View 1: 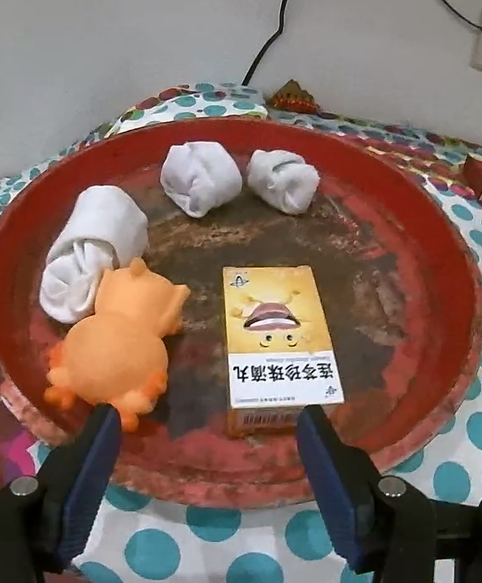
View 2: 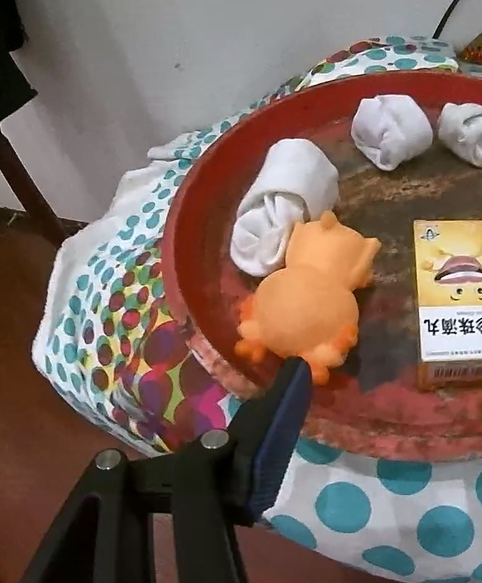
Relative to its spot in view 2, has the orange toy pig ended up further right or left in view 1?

left

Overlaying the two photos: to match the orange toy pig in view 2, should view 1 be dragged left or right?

right

